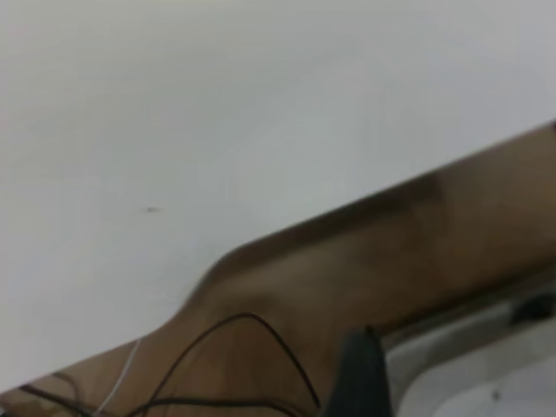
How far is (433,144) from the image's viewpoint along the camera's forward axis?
1.156 feet

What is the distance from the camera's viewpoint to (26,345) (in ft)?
1.081

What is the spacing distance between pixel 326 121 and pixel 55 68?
14.2cm

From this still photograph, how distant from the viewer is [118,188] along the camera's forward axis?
1.127 ft

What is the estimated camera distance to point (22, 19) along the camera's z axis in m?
0.355

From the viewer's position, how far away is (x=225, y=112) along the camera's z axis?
352mm

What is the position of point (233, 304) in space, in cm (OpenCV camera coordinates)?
(-2.6, 5.6, 39.2)

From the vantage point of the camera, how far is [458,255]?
0.400m

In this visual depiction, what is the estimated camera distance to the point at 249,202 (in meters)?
0.345

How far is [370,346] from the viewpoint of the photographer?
11.6cm

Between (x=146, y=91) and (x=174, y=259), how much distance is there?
89 millimetres

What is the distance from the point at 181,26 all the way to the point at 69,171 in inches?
3.79

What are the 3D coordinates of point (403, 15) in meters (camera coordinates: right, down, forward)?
(0.068, -0.105, 0.365)

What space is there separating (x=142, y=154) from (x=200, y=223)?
0.046 m
